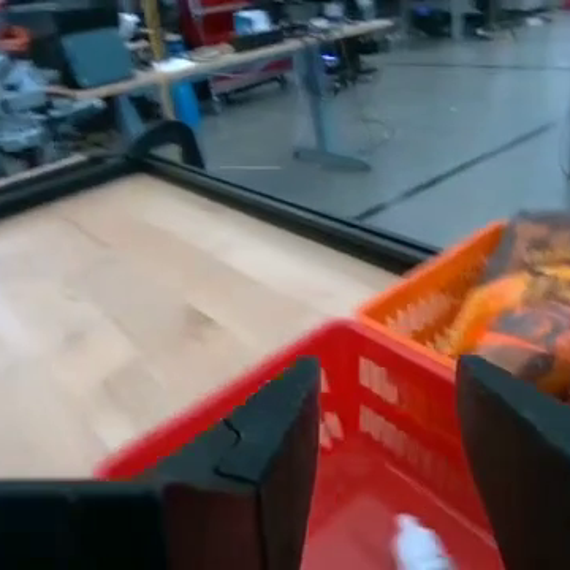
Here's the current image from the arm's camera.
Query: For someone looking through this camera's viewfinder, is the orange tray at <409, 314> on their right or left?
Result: right
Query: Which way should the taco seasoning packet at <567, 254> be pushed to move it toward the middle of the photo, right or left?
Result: left
